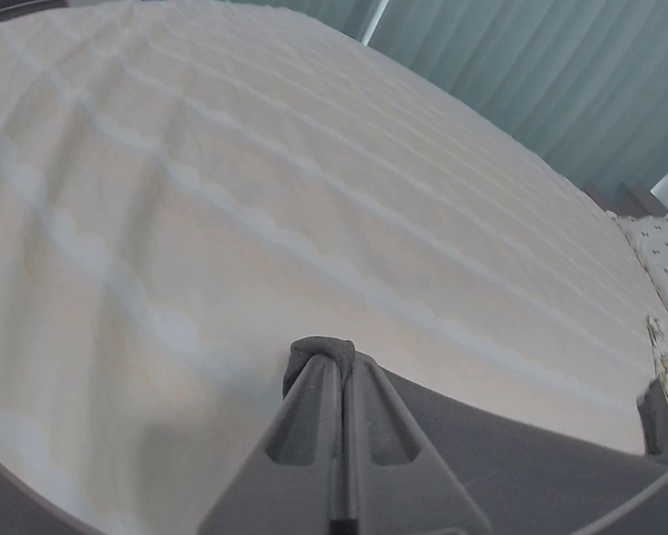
1. Quick one: the surface at 551,104 nearer the lens than the surface at 387,361? (yes/no)
No.
2. whats closer to the camera the surface at 450,370 or the surface at 462,163
The surface at 450,370.
3. distance from camera to the surface at 137,104?
167mm.
4. Where along the depth axis is the surface at 493,30, counting from the camera?
792mm.
5. In this picture, how far from the camera is the surface at 414,337?
159mm.
